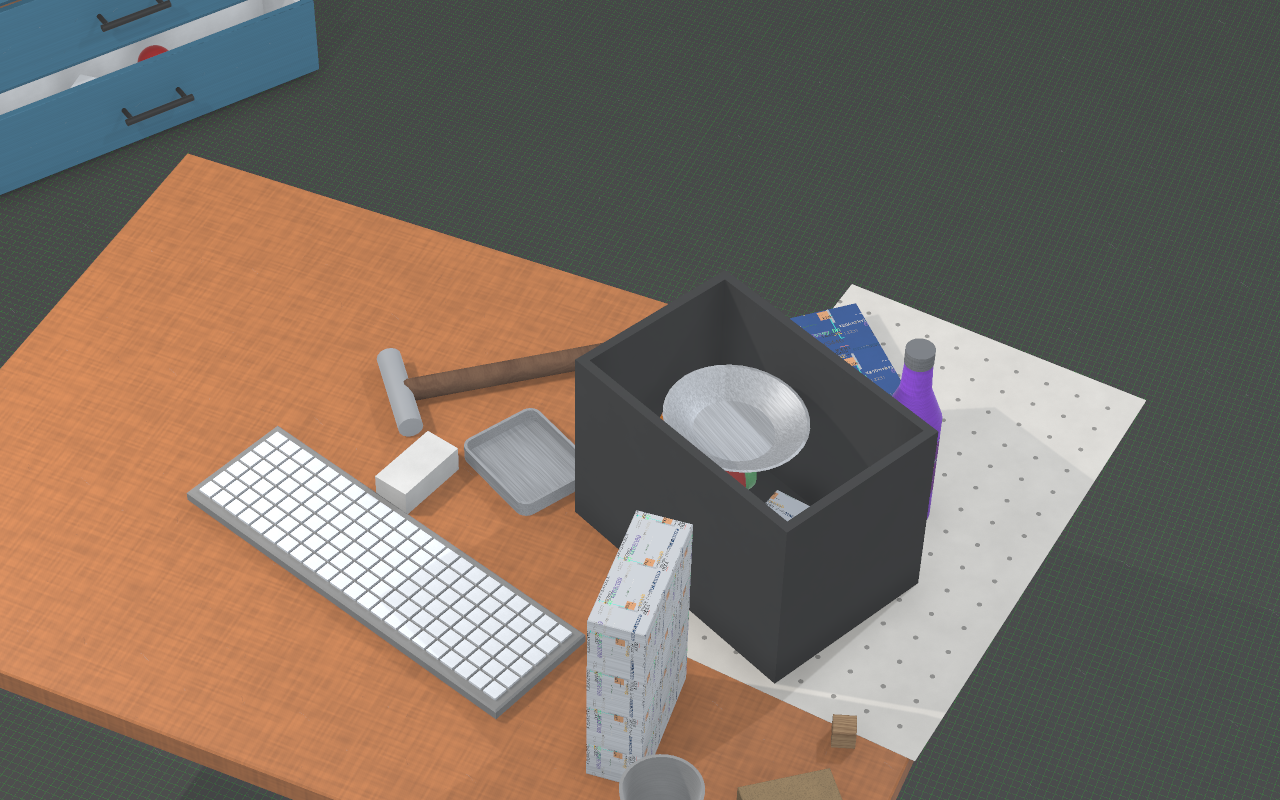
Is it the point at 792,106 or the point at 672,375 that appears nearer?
the point at 672,375

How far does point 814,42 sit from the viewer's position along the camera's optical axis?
4.48 meters

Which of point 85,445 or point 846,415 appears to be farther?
point 85,445

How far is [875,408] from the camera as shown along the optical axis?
2.69 meters

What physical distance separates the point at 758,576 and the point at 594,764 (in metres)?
0.24

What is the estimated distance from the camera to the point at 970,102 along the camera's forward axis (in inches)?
172.32

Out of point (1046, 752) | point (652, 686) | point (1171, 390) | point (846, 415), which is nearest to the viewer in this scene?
point (652, 686)

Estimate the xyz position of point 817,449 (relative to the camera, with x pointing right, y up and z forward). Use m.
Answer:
(0.180, -0.050, 2.810)

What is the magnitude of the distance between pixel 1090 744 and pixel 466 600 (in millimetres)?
1062

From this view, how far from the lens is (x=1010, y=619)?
142.63 inches

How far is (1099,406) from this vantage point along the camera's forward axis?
298.4cm

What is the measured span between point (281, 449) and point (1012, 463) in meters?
0.77

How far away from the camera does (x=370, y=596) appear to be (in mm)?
2755

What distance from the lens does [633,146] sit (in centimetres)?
428.7

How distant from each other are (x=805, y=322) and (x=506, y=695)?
0.60 m

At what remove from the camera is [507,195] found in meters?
4.20

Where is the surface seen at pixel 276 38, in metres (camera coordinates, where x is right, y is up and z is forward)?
(-0.563, 0.560, 4.293)

